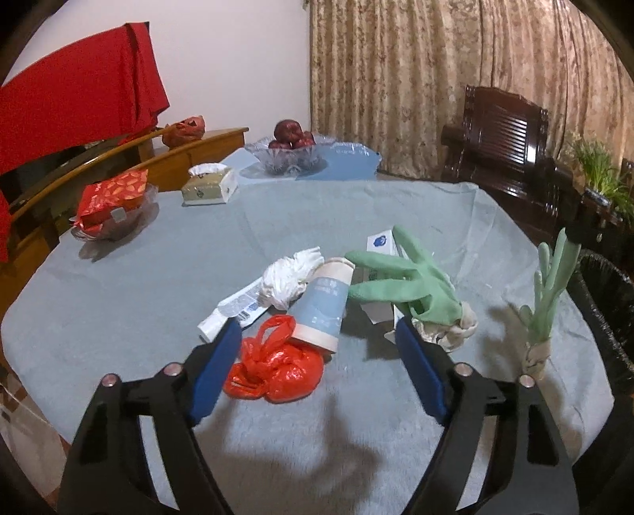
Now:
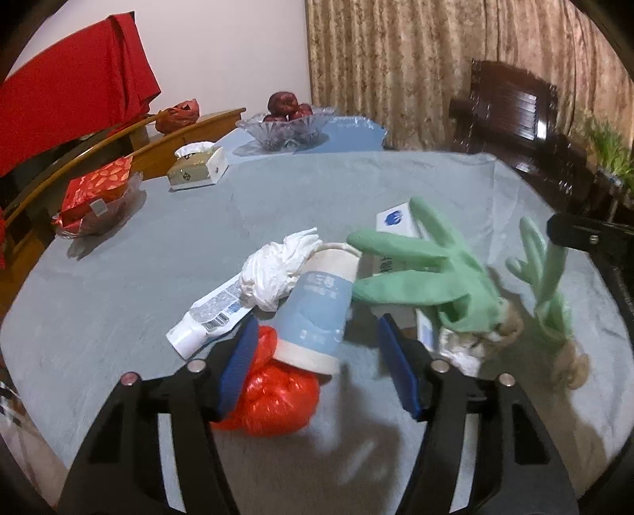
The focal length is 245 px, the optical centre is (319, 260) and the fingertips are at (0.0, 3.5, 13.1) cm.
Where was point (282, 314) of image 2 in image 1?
[299, 306]
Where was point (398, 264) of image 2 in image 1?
[381, 274]
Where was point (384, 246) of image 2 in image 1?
[372, 262]
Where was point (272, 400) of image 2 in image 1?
[291, 367]
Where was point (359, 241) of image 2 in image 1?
[353, 258]
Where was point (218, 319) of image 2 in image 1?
[241, 315]
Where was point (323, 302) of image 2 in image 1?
[329, 298]
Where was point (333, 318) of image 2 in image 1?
[335, 309]
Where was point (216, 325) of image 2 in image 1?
[239, 319]
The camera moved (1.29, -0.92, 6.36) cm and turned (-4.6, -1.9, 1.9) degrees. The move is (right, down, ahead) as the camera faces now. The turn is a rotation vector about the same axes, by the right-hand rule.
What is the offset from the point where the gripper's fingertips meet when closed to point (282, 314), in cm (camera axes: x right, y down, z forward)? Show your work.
In image 1: (299, 306)
Lens distortion: small
Corrected for the turn = (299, 306) rotated by (4.6, 1.9, -1.9) degrees = (309, 286)
Shift in y = 286 − 314 = -28 px
Pixels from centre = 286 − 260 = 26 px
Depth = (focal length × move down − pixels from centre × move ahead) ÷ shift = (245 × (-0.92) − 26 × 6.36) ÷ (-28) = (-225.4 − 165.36) ÷ (-28) = -390.76 ÷ (-28) = 14.0 cm
Right of the camera = (x − centre x) × depth ÷ focal length = (282 − 319) × 14.0 ÷ 245 = -2.1 cm
Down from the camera = (y − centre y) × depth ÷ focal length = (314 − 260) × 14.0 ÷ 245 = 3.1 cm
Offset = (right, down, depth) − fingertips = (-2.1, 3.1, 14.0) − (0.0, 3.5, 13.1) = (-2.1, -0.4, 0.9) cm
Would the fingertips close on that exact spot? maybe
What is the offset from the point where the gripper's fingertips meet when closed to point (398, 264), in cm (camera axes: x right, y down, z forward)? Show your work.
In image 1: (381, 274)
Lens distortion: too large to triangulate
Depth by eye ≈ 16.0 cm
Right of the camera = (x − centre x) × depth ÷ focal length = (398 − 319) × 16.0 ÷ 245 = 5.2 cm
Down from the camera = (y − centre y) × depth ÷ focal length = (264 − 260) × 16.0 ÷ 245 = 0.3 cm
Offset = (right, down, depth) − fingertips = (5.2, 0.3, 16.0) − (0.0, 3.5, 13.1) = (5.2, -3.2, 2.9) cm
Would the fingertips close on that exact spot? no
